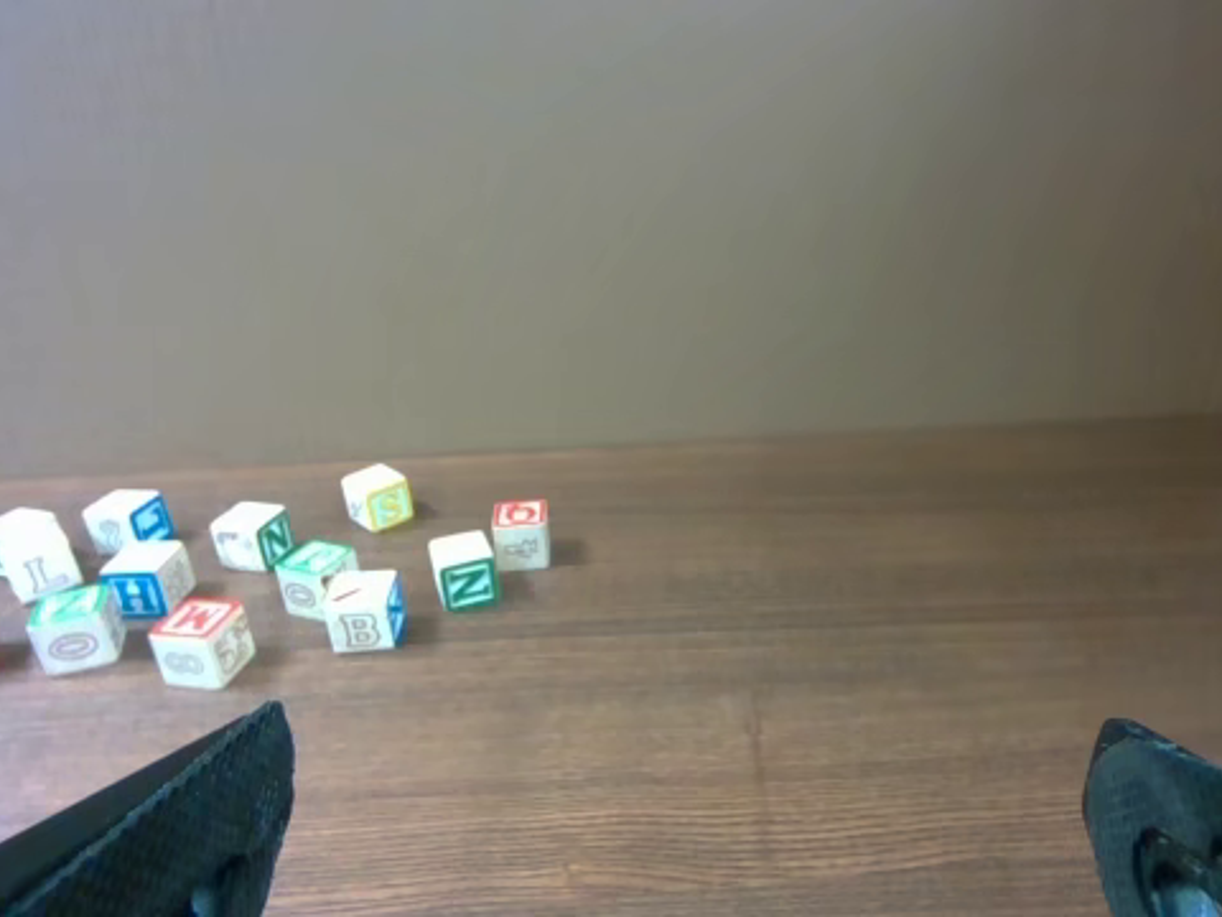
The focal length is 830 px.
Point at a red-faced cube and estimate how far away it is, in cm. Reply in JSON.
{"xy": [202, 645], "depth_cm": 38.1}
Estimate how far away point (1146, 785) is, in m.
0.083
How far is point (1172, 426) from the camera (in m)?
0.649
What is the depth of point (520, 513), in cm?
47.8
